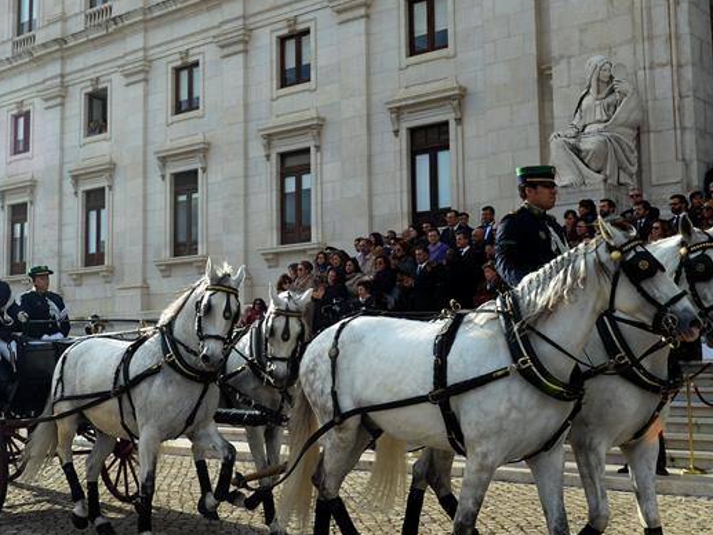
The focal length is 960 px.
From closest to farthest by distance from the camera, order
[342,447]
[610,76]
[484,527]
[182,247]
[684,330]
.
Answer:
[684,330], [342,447], [484,527], [610,76], [182,247]

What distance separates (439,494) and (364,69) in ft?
52.1

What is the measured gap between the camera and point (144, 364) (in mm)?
8373

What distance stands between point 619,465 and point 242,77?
15.5 m

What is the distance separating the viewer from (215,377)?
8.12m

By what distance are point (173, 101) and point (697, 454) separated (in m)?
18.0

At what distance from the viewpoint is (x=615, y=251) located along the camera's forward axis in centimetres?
617

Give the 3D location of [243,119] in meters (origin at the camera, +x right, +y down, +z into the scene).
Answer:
(-2.90, -3.81, 24.36)

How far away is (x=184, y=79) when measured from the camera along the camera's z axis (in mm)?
26235

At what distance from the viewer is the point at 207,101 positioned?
25.3m

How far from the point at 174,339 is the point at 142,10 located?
66.9 ft

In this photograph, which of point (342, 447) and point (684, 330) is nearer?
point (684, 330)

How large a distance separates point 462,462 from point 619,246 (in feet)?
23.2

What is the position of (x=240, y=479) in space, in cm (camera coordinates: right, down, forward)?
(-96, 174, 791)

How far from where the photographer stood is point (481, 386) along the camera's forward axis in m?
6.21

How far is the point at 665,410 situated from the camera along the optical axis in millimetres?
6764

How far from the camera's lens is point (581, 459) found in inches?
263

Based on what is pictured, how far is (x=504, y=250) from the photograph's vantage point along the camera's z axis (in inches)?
279

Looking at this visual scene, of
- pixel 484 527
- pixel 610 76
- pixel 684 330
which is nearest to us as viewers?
pixel 684 330

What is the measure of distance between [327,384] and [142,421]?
194 cm

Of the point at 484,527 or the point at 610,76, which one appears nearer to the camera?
the point at 484,527

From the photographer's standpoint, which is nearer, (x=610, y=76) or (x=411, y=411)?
(x=411, y=411)

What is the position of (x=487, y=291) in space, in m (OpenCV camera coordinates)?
(1.87, 0.34, 14.16)
